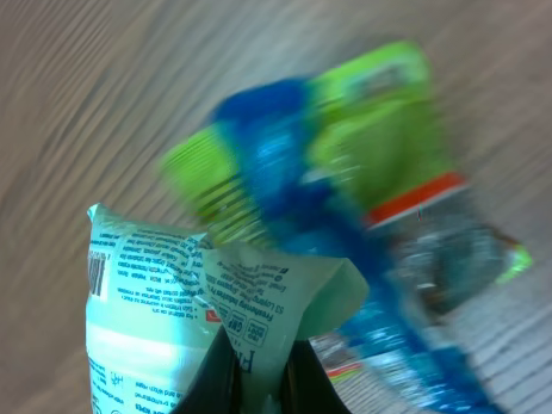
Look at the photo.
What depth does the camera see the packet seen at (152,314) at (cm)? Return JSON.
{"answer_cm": 11.5}
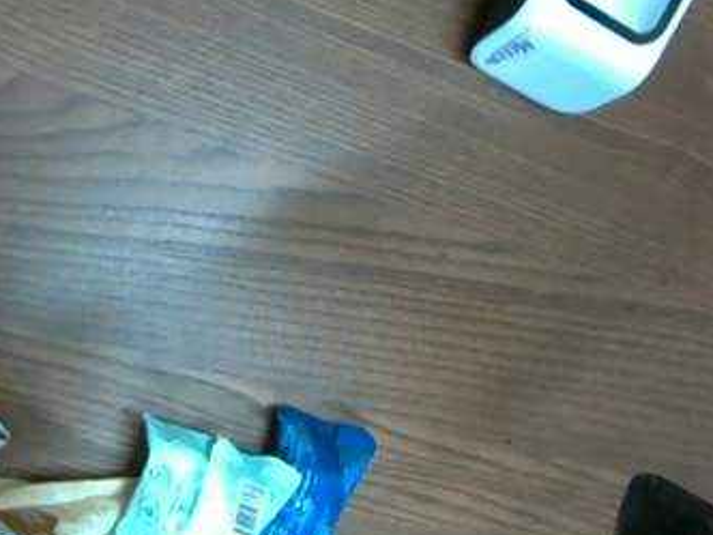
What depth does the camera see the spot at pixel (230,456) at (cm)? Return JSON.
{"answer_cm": 33.2}
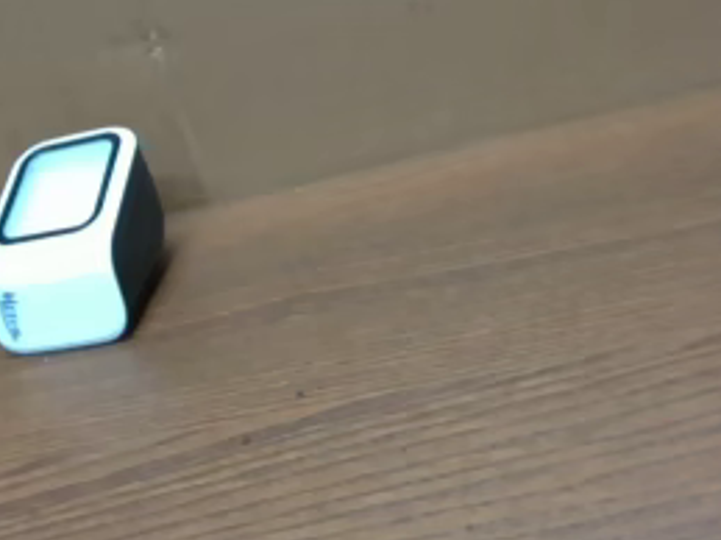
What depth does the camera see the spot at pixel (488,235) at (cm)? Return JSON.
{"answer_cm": 51.5}
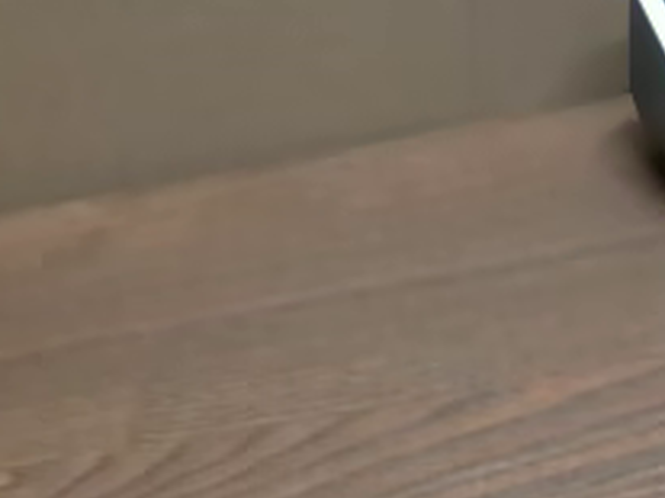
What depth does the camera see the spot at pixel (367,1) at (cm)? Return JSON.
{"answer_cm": 61.0}
